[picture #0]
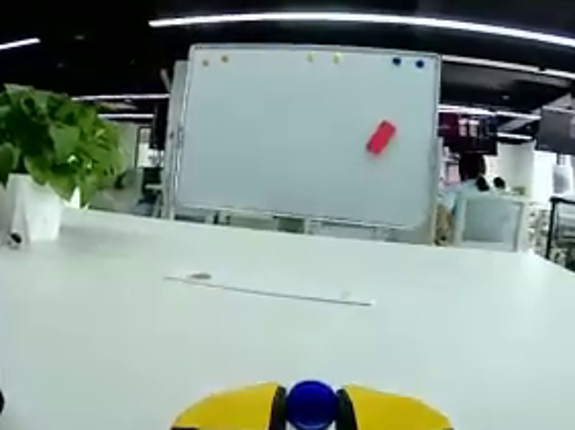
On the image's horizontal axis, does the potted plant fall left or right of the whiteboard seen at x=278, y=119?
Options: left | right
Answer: left
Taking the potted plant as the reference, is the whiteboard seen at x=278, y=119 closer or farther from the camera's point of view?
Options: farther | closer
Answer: farther
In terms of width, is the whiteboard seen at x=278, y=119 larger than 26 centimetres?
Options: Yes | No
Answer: Yes
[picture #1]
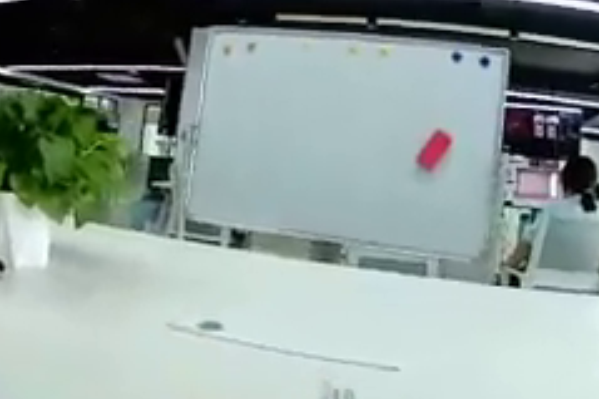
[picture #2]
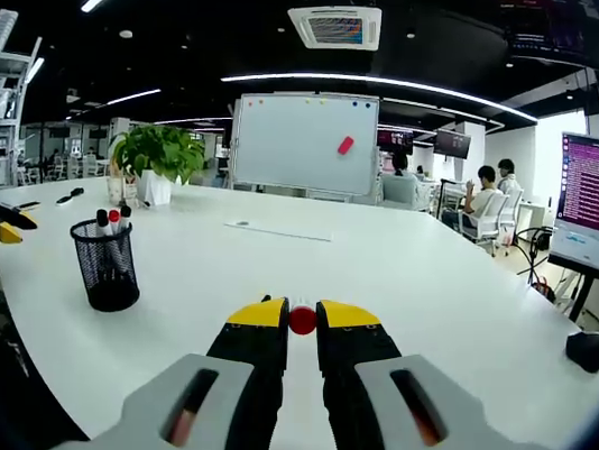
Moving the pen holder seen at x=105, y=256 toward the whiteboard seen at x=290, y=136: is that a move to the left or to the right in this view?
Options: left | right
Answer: right
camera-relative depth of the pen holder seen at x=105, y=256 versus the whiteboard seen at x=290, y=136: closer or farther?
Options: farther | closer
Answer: closer
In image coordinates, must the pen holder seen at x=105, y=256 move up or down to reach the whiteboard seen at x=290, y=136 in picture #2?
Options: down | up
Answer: up
